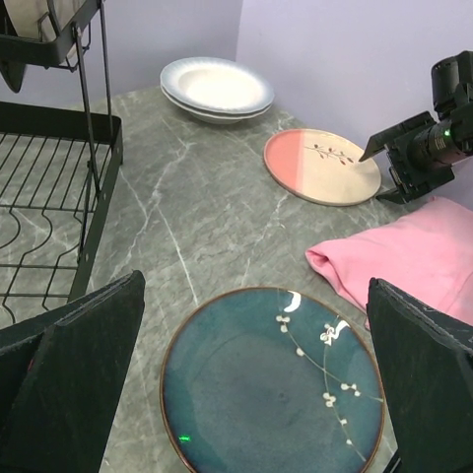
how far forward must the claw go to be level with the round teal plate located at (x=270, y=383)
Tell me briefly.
52 mm ahead.
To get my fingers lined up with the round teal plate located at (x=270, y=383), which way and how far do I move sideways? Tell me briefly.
5 mm to the right, approximately.
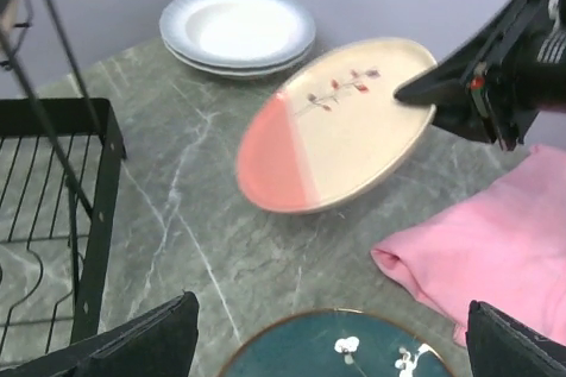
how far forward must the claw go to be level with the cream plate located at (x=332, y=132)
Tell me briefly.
302 mm ahead.
